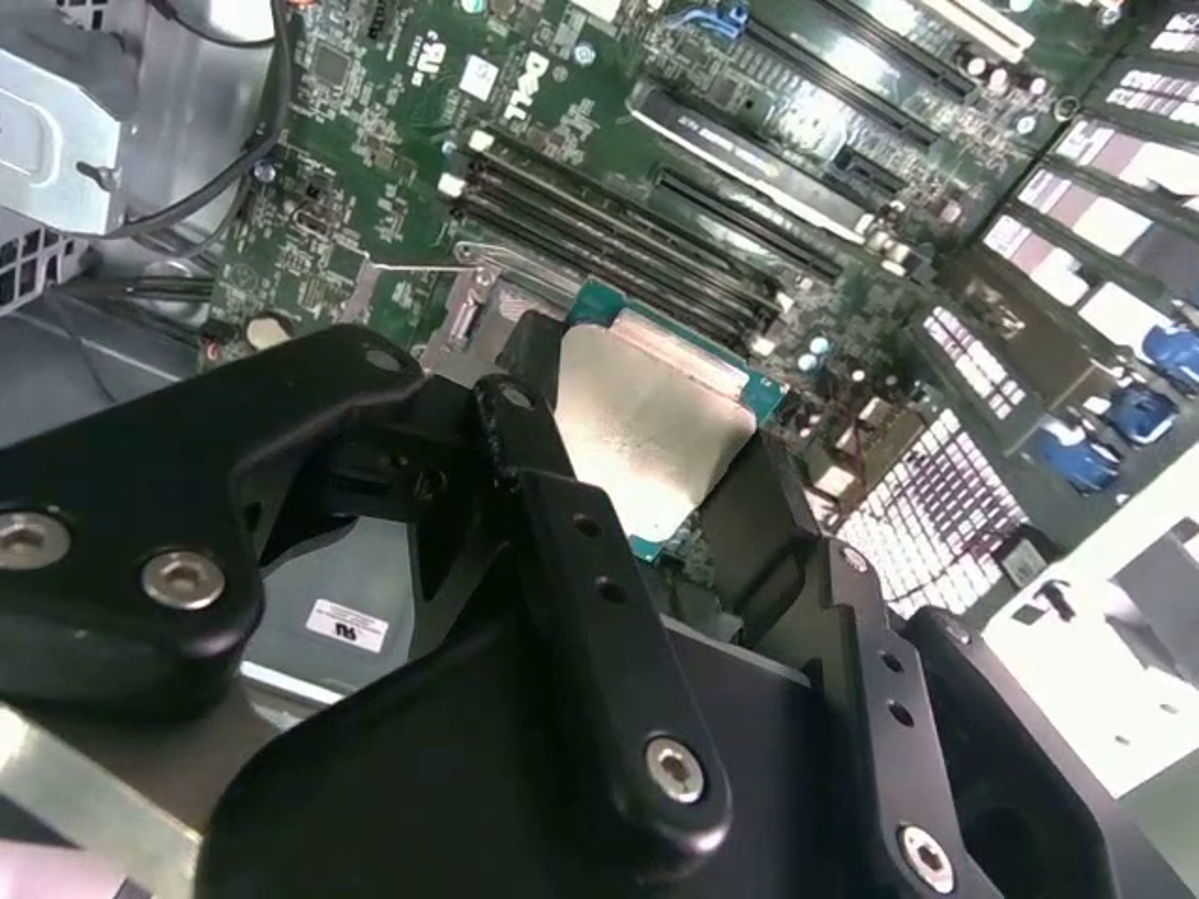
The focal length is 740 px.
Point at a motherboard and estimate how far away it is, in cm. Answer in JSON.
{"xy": [769, 169], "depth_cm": 23.7}
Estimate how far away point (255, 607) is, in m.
0.063
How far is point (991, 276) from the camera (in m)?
0.290
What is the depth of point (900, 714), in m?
0.087
